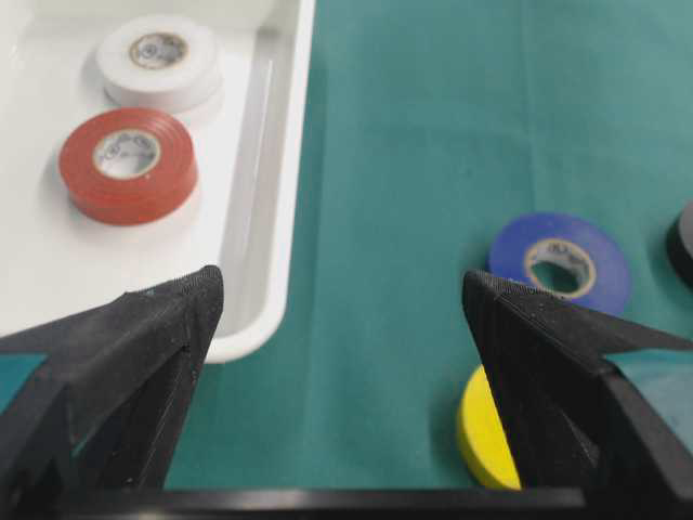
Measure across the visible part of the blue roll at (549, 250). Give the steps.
Physical size ≈ 7.2 cm
Opposite edges: (499, 233), (630, 279)
Size in pixels = sqrt((630 - 499)^2 + (279 - 233)^2) = 139 px
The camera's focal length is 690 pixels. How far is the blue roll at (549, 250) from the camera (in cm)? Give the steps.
Distance from the camera = focal length * physical size / size in pixels = 690 * 7.2 / 139 = 35.7 cm
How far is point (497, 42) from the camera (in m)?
0.487
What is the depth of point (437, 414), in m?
0.338
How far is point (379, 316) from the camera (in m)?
0.365
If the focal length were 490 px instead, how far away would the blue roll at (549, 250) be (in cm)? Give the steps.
Distance from the camera = focal length * physical size / size in pixels = 490 * 7.2 / 139 = 25.4 cm
